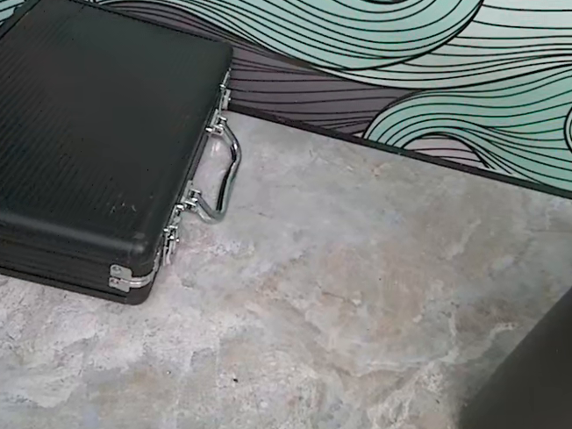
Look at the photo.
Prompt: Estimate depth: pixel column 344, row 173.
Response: 23.6 in.

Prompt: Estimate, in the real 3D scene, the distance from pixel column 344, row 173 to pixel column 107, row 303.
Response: 10.3 in.

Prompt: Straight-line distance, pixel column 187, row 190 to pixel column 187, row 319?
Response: 4.1 in.

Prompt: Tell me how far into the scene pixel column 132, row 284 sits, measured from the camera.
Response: 17.1 in.

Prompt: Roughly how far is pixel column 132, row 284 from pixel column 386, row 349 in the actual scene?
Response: 7.8 in.

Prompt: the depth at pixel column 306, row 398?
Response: 16.9 in.

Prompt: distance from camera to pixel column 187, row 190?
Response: 19.7 in.

